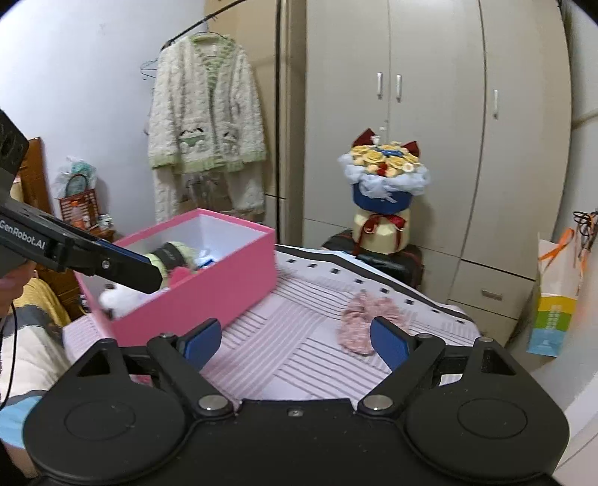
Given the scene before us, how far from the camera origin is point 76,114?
101.9 cm

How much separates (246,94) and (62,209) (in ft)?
3.69

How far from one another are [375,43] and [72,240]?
1095mm

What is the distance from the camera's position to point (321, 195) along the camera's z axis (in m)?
1.16

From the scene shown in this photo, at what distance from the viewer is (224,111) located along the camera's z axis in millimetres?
1101

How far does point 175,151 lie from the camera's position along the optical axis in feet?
3.26

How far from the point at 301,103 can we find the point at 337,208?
52.2 cm

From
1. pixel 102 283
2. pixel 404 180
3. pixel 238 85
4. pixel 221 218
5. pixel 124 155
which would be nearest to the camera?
pixel 102 283

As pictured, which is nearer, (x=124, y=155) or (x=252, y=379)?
(x=252, y=379)

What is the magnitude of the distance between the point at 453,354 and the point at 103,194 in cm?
177.0

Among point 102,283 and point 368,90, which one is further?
point 368,90

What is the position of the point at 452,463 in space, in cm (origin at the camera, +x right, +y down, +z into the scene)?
(2.9, 3.7, 3.5)

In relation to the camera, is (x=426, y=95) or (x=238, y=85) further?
(x=238, y=85)

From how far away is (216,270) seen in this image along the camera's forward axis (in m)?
0.35

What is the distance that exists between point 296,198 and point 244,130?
450 millimetres

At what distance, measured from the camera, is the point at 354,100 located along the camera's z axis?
0.91 metres

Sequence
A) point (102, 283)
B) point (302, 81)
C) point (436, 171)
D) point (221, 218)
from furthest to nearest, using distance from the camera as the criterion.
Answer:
1. point (302, 81)
2. point (436, 171)
3. point (221, 218)
4. point (102, 283)

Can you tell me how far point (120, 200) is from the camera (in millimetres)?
1432

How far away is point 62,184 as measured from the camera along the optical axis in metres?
1.06

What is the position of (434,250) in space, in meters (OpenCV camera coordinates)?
(0.532, -0.043, 0.984)

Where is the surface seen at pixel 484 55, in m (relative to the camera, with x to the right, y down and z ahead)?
(0.630, -0.686, 0.579)

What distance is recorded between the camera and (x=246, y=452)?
44 millimetres

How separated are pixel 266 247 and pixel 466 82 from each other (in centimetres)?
87.7
